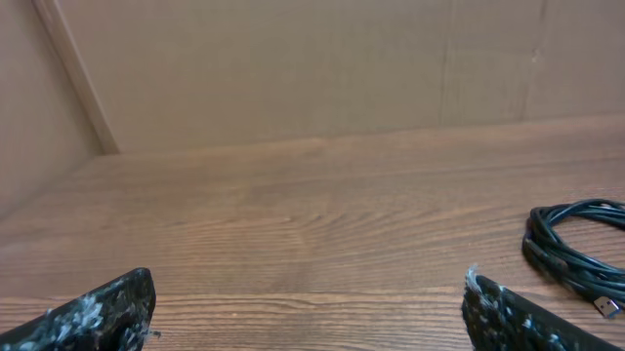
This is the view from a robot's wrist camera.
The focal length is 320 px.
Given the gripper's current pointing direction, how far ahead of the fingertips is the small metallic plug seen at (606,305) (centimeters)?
roughly 10.5 cm
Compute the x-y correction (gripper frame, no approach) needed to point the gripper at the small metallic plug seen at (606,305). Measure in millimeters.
229 mm right and 126 mm down
